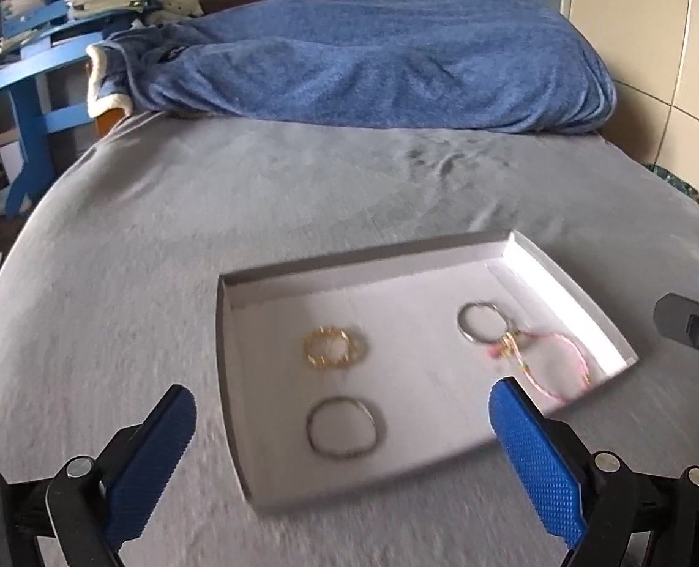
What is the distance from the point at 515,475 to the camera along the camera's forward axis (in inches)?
7.86

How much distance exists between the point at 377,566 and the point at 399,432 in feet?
0.292

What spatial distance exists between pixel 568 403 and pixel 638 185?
0.709 meters

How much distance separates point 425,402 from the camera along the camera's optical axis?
0.245 metres

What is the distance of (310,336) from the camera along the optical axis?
0.948 feet

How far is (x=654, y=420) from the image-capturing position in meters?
0.219

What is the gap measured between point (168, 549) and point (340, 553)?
9.7 cm

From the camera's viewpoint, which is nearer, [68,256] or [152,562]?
[152,562]

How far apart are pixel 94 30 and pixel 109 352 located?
119.3 centimetres

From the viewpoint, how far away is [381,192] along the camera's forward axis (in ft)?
1.594

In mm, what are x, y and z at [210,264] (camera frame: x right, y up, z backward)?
(-138, 19, -357)

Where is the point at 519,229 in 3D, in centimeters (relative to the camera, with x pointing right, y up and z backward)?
(21.7, 6.9, -44.2)

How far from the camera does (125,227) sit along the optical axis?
39.9 centimetres

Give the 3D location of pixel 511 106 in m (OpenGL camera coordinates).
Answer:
(0.394, 0.428, -0.784)

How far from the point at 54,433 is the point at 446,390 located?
0.286 m

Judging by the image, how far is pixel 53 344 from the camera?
0.250 meters

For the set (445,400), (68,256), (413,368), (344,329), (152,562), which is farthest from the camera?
(68,256)

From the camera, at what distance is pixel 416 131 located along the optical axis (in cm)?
76.0

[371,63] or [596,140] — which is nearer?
[371,63]

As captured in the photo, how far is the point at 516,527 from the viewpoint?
0.566 feet

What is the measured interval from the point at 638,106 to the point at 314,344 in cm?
171.3

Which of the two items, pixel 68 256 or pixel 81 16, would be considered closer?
pixel 68 256

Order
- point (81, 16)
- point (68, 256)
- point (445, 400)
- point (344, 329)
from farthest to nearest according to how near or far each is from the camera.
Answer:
point (81, 16) > point (68, 256) > point (344, 329) > point (445, 400)
